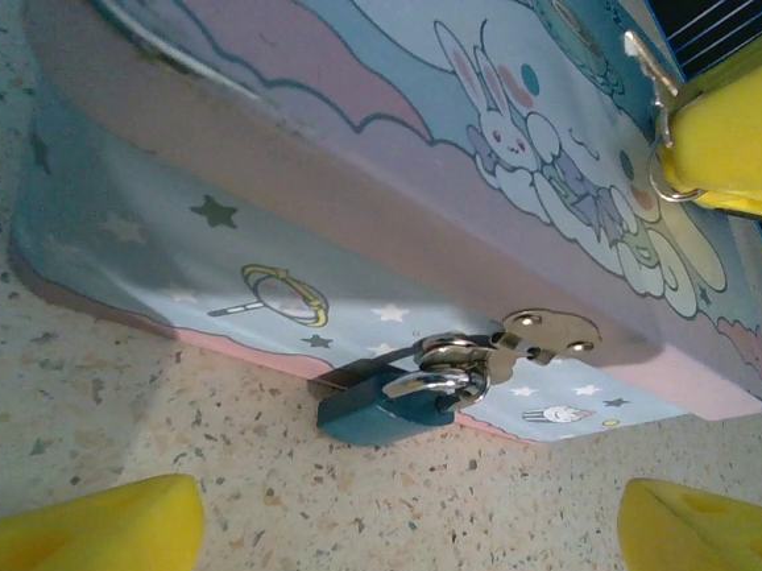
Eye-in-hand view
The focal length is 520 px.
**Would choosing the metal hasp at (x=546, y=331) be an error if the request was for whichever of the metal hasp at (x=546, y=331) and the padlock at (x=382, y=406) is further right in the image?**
no

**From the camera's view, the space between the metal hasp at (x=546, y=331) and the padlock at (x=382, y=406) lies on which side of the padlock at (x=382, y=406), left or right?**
right

